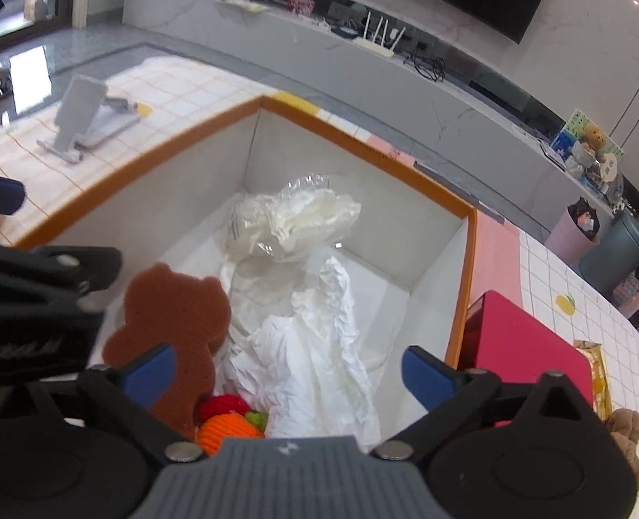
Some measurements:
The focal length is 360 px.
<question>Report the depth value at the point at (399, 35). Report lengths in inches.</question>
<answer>57.4</answer>
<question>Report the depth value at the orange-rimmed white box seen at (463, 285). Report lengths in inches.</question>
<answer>8.2</answer>
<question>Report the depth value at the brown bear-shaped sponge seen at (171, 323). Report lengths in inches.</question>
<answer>8.3</answer>
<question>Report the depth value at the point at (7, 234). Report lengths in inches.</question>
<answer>9.1</answer>
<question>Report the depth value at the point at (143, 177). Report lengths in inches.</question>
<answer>7.8</answer>
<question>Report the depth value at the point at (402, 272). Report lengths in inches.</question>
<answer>13.4</answer>
